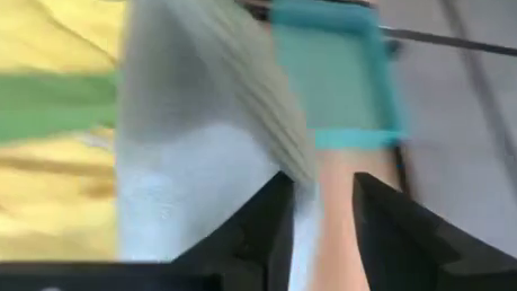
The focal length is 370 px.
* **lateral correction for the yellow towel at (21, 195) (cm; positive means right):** -31
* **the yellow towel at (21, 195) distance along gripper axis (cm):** 25
